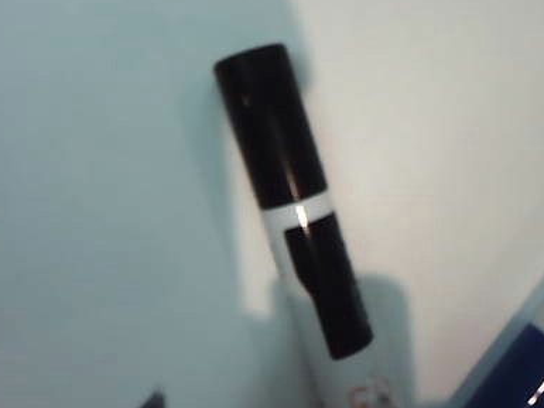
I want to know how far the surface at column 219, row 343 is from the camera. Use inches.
The camera is 5.6 inches from the surface at column 219, row 343.
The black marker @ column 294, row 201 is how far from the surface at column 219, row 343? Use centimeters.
That's roughly 3.8 centimeters.
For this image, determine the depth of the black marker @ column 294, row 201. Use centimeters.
The depth is 12.6 centimeters.
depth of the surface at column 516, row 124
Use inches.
It's about 5.5 inches away.
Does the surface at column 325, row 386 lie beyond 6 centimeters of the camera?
yep
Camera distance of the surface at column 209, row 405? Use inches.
Roughly 5.7 inches from the viewpoint.
